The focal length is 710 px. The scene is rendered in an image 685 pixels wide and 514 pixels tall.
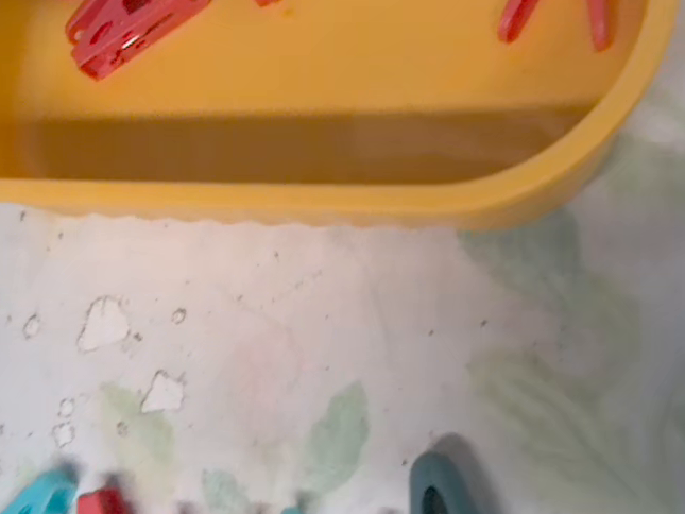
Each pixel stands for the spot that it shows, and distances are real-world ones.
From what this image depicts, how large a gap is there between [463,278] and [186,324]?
9.6 centimetres

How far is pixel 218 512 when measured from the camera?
229 millimetres

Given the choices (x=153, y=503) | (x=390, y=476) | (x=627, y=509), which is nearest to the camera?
(x=627, y=509)

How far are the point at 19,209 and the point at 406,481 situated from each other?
18.0 cm

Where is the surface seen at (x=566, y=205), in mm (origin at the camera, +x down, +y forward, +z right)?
(-14, 212, 66)

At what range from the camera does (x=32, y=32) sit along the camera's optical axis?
11.28 inches

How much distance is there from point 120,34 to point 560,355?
0.613 feet

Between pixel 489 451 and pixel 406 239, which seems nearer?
pixel 489 451

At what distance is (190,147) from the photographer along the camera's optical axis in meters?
0.258

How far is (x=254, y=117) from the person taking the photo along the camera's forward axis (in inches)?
9.90

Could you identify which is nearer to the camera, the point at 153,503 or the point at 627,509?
the point at 627,509

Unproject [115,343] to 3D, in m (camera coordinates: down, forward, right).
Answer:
(0.028, 0.255, -0.080)

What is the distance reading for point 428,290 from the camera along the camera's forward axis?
0.723ft

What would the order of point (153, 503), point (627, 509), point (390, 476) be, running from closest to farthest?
point (627, 509), point (390, 476), point (153, 503)

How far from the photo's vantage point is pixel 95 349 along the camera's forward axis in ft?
0.844

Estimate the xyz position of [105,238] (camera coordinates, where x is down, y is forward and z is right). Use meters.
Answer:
(-0.007, 0.266, -0.088)

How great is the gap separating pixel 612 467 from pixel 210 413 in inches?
4.85

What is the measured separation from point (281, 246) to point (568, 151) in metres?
0.115

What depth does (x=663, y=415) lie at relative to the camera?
0.632 feet

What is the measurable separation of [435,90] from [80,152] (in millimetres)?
139

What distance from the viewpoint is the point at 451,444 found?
209 millimetres

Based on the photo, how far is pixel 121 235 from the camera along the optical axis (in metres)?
0.264
